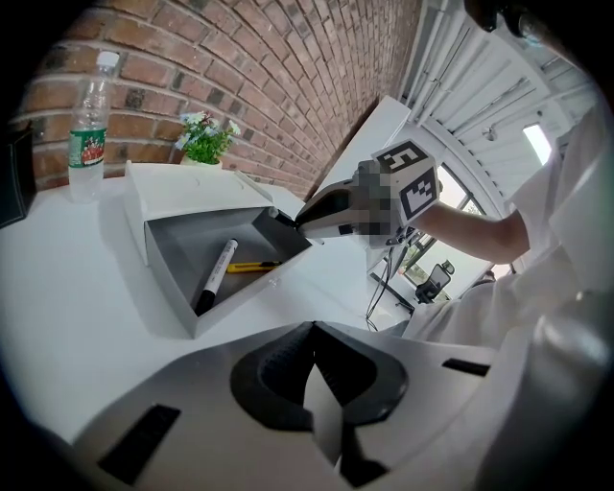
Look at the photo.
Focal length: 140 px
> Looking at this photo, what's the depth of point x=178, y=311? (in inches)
about 4.0 in
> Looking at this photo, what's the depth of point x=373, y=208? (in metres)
about 0.164 m
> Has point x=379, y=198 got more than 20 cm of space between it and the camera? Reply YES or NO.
NO
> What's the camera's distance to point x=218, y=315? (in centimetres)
about 11.8 cm
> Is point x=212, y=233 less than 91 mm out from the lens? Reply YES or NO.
NO
